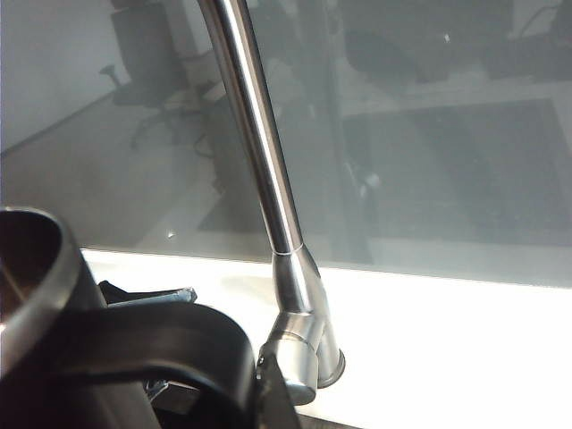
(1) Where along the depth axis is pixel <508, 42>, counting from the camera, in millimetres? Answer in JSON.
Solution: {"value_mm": 252}
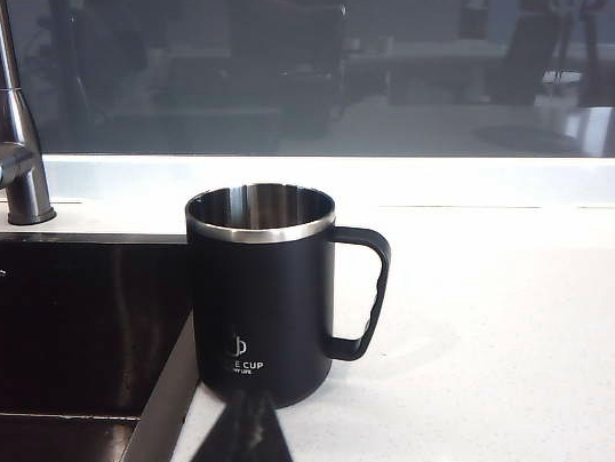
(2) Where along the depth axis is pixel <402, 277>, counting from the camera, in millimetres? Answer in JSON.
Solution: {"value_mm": 452}
